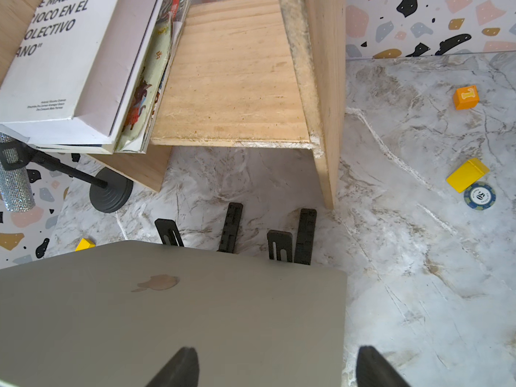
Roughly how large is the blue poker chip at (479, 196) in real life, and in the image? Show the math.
Actual size ≈ 4.3 cm
Opposite edges: (469, 206), (490, 186)
Size in the image = √((490 − 469)² + (206 − 186)²) = 29 px
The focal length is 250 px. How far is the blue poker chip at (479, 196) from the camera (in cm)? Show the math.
Distance = focal length × actual size / size in the image = 250 × 4.3 / 29 = 37.1 cm
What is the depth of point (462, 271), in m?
0.37
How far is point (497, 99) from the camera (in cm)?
41.9
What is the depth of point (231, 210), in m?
0.49
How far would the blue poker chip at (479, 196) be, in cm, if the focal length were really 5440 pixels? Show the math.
Distance = focal length × actual size / size in the image = 5440 × 4.3 / 29 = 806.6 cm
